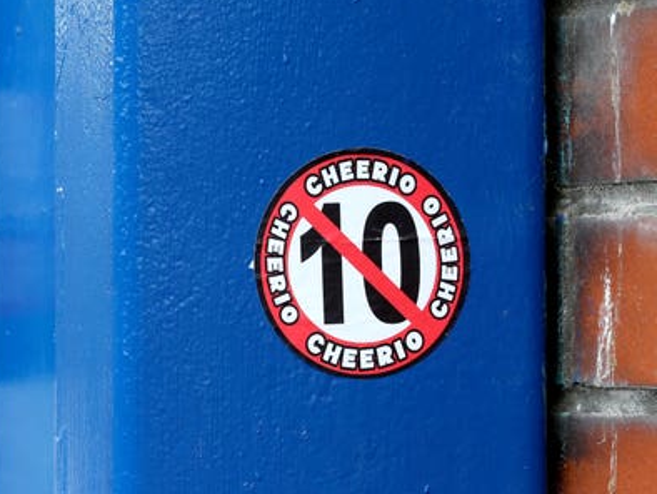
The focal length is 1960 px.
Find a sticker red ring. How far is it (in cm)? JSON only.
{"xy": [362, 262], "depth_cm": 70.4}
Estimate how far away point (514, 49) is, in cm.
71.6
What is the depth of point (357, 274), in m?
0.704
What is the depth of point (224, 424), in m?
0.695
